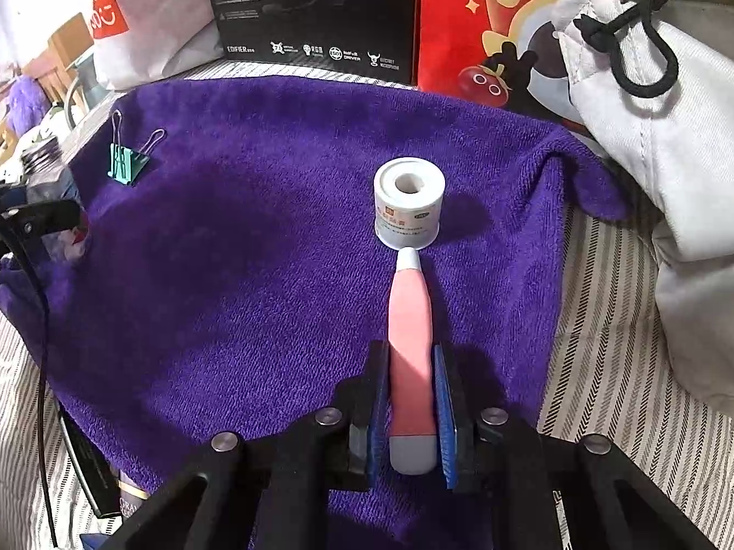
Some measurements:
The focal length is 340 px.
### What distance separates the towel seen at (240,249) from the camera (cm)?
15.0 cm.

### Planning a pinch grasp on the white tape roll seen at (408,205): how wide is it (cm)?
2.7 cm.

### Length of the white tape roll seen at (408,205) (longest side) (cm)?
3.9 cm.

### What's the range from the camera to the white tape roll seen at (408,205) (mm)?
127 mm.

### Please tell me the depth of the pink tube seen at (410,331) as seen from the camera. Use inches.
4.8 in.

